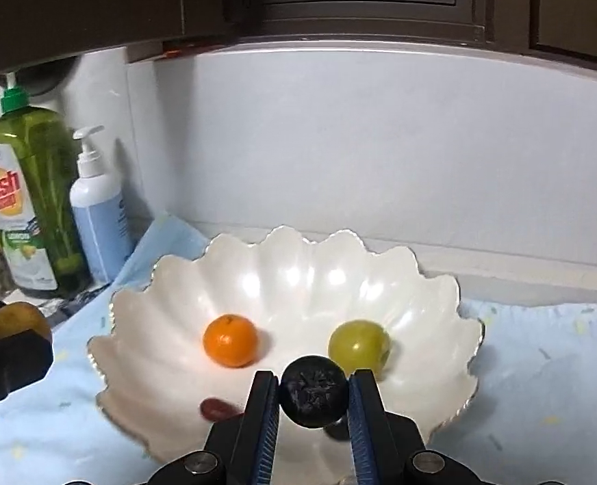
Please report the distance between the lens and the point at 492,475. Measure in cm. ~23.0 cm
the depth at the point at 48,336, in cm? ~13.2 cm
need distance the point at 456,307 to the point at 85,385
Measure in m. ~0.315 m
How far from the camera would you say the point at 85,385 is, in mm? ~316 mm
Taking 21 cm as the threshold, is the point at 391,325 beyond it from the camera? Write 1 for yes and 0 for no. 1
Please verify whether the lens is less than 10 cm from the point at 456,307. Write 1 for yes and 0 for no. 0
